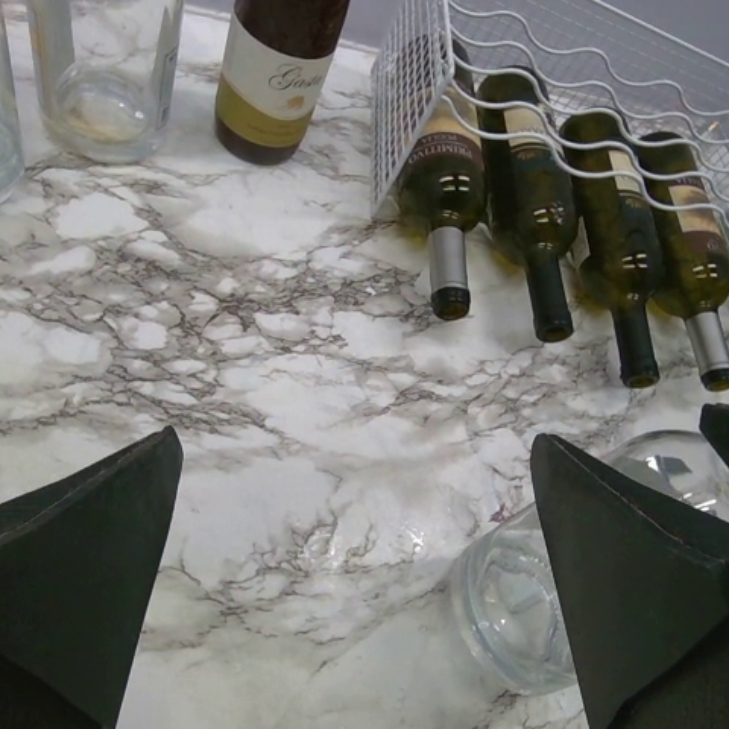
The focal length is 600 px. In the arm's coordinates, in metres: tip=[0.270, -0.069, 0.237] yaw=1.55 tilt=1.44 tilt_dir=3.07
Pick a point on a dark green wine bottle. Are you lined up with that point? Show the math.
Dark green wine bottle: pixel (533, 220)
Spot straight below the gripper: (219, 607)
Error right in the image: about 0.201 m
Error up in the image: about 0.303 m
Image right, in the arm's axes = (cos(yaw), sin(yaw)) = (cos(1.55), sin(1.55)) = (0.021, 1.000)
Image up, in the arm's axes = (-sin(yaw), cos(yaw)) = (-1.000, 0.021)
Move = error right * image right + error up * image up = 0.201 * (0.021, 1.000) + 0.303 * (-1.000, 0.021) = (-0.299, 0.207) m
Target = tip + move = (0.270, -0.069) + (-0.299, 0.207) = (-0.029, 0.138) m
Distance to move = sqrt((-0.299)^2 + 0.207^2) = 0.364 m
Lined up (within 0.02 m)? 0.364 >= 0.02, so no
